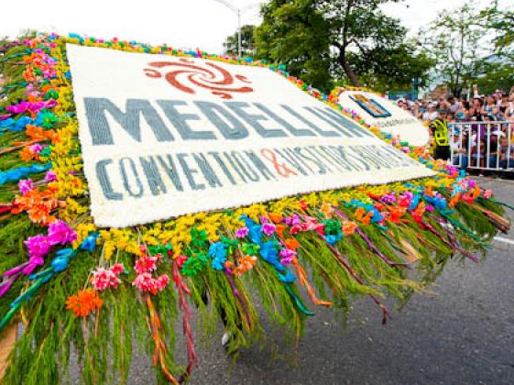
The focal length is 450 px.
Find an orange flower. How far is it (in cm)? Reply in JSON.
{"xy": [37, 205], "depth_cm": 170.1}
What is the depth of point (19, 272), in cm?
155.6
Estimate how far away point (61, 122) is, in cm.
208.1
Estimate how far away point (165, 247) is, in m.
1.697
